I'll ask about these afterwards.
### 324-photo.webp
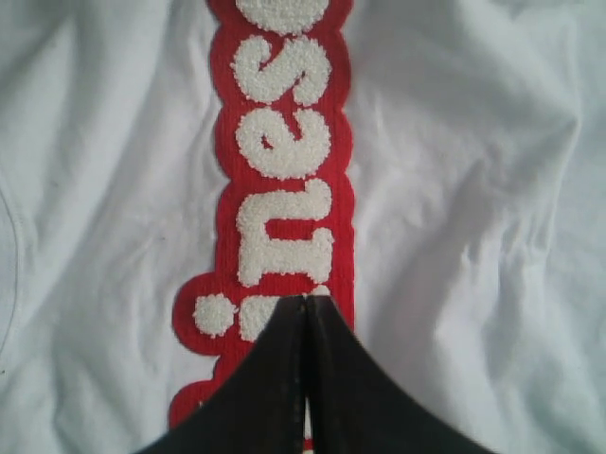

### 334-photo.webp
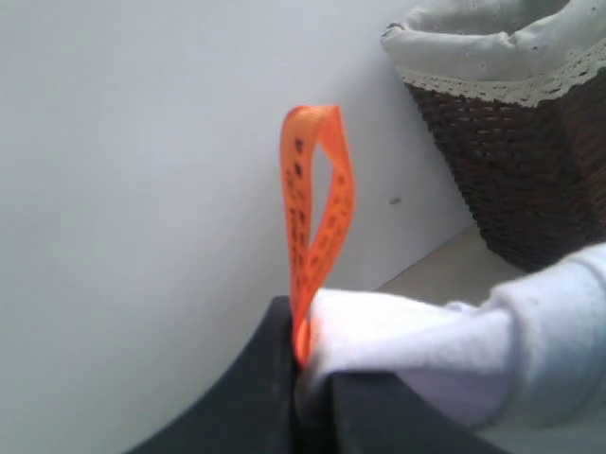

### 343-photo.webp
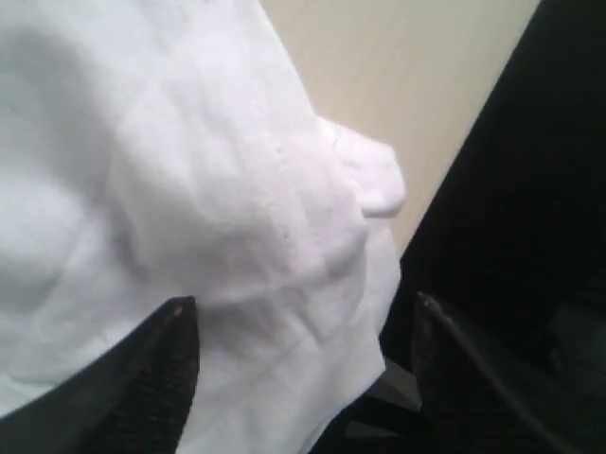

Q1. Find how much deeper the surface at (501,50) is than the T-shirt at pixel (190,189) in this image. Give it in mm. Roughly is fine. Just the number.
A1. 22

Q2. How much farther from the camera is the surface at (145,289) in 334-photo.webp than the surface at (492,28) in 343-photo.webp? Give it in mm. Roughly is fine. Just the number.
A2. 440

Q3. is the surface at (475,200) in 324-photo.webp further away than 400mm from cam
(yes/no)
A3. No

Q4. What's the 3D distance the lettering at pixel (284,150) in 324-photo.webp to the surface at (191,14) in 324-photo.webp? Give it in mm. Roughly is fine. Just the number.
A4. 75

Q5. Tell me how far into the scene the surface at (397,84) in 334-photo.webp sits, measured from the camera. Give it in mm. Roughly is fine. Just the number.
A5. 613

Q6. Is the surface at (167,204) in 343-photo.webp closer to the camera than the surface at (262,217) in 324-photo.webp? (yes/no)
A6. Yes

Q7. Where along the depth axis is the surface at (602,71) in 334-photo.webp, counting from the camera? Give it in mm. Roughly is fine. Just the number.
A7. 365

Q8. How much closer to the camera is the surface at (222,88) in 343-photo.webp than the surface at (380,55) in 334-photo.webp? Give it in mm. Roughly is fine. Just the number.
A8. 461

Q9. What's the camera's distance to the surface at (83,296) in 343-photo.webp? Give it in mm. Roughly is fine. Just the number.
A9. 130

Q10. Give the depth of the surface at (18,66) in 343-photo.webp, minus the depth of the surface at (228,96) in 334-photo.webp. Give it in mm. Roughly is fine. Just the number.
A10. -420

